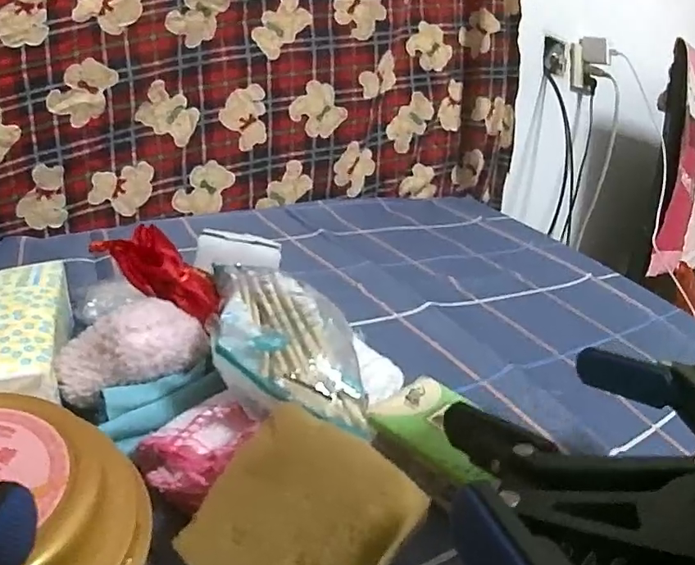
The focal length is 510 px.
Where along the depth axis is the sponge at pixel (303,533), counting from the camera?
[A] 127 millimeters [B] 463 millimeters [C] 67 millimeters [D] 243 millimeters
A
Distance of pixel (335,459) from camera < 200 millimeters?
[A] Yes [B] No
A
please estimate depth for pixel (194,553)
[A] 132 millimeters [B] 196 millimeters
A
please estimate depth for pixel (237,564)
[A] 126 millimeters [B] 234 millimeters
A
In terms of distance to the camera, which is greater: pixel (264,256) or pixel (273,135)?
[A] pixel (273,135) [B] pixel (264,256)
A
